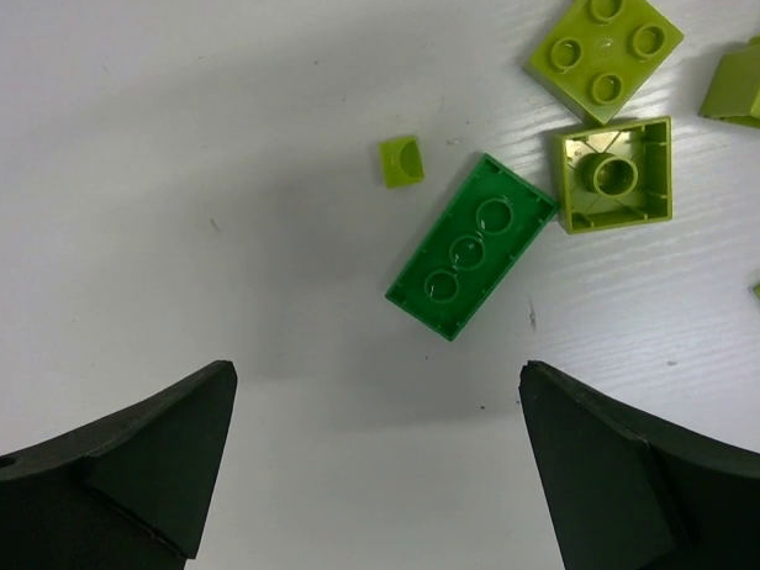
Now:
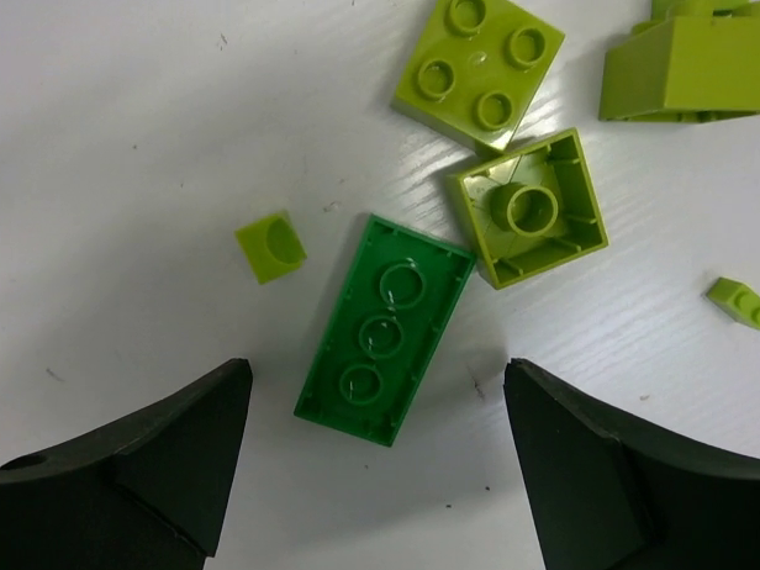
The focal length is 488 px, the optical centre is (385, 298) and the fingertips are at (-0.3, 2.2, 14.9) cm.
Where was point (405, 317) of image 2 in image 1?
[490, 242]
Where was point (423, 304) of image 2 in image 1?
[507, 234]
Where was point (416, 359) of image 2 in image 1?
[489, 277]
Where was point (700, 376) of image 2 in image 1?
[726, 359]
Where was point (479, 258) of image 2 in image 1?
[561, 208]
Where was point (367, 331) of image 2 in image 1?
[457, 246]
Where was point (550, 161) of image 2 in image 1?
[644, 141]
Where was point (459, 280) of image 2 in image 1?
[541, 222]
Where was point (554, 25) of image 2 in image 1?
[677, 26]
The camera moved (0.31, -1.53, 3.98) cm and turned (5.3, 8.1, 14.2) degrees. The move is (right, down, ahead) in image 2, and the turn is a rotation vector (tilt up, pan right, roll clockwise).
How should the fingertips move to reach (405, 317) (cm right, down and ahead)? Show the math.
Same point in image 1: (490, 242)
Lens distortion: small
Without the rotation = (490, 242) rotated by (-5.3, -8.1, -14.2) degrees = (409, 273)
Disparity in y = 273 - 317 = -44 px
Pixels from centre = 273 - 298 = -25 px
Depth = (focal length * move down - pixels from centre * move ahead) / disparity = (488 * (-1.53) - (-25) * 3.98) / (-44) = (-746.64 - (-99.5)) / (-44) = -647.14 / (-44) = 14.7 cm
Right of the camera = (x - centre x) * depth / focal length = (405 - 385) * 14.7 / 488 = 0.6 cm
Down from the camera = (y - centre y) * depth / focal length = (317 - 298) * 14.7 / 488 = 0.6 cm
Offset = (right, down, depth) - fingertips = (0.6, 0.6, 14.7) - (-0.3, 2.2, 14.9) = (0.9, -1.6, -0.2) cm
Between the fingers? maybe
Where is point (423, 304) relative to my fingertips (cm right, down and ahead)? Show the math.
Same point in image 1: (507, 234)
Lens distortion: small
Without the rotation = (507, 234) rotated by (-5.3, -8.1, -14.2) degrees = (422, 261)
Disparity in y = 261 - 304 = -43 px
Pixels from centre = 261 - 298 = -37 px
Depth = (focal length * move down - pixels from centre * move ahead) / disparity = (488 * (-1.53) - (-37) * 3.98) / (-43) = (-746.64 - (-147.26)) / (-43) = -599.38 / (-43) = 13.9 cm
Right of the camera = (x - centre x) * depth / focal length = (423 - 385) * 13.9 / 488 = 1.1 cm
Down from the camera = (y - centre y) * depth / focal length = (304 - 298) * 13.9 / 488 = 0.2 cm
Offset = (right, down, depth) - fingertips = (1.1, 0.2, 13.9) - (-0.3, 2.2, 14.9) = (1.4, -2.0, -1.0) cm
Between the fingers? no
